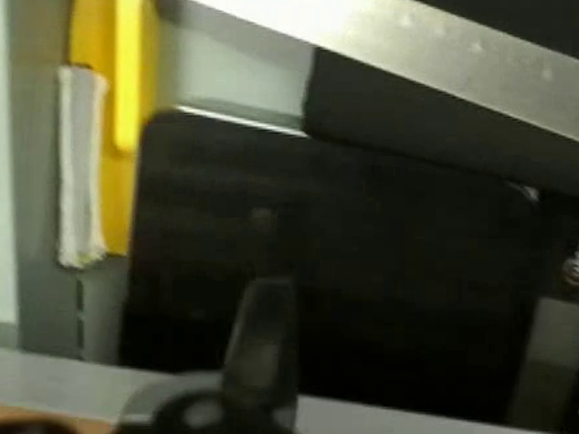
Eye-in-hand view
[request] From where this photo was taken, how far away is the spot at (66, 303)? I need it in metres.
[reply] Approximately 0.414 m.
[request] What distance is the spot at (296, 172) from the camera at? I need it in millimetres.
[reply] Approximately 359 mm.
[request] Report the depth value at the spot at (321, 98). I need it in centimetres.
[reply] Approximately 35.3 cm.
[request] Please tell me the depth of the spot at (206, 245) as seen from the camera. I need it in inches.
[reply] Approximately 14.8 in.
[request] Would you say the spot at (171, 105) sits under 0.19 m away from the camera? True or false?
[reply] False.
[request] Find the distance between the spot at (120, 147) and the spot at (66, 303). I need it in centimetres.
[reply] Approximately 7.6 cm.
